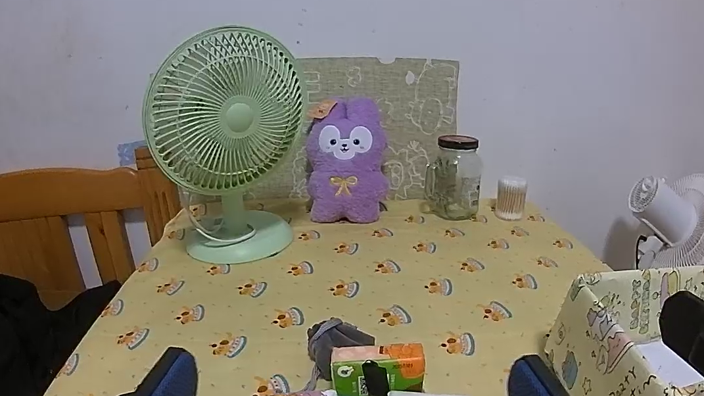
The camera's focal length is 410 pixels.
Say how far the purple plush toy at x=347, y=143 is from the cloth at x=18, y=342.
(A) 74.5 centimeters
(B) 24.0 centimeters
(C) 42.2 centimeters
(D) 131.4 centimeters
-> (A) 74.5 centimeters
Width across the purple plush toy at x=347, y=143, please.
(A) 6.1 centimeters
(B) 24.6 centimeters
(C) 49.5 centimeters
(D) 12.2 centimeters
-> (D) 12.2 centimeters
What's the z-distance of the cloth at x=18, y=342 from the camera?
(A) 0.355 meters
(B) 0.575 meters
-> (B) 0.575 meters
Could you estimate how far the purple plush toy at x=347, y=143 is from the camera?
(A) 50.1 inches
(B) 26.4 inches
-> (B) 26.4 inches
